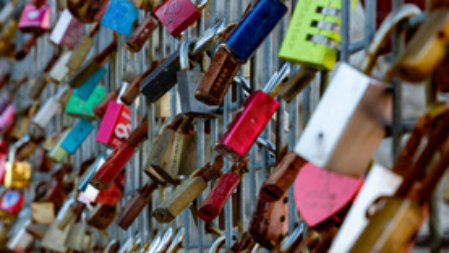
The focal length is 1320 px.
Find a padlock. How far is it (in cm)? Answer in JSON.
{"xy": [352, 112], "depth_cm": 52.2}
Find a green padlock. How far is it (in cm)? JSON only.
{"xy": [315, 21], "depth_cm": 57.7}
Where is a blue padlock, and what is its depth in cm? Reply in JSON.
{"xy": [263, 18], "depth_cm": 64.8}
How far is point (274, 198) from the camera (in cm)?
61.5
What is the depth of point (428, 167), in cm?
50.9
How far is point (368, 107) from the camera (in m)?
0.526
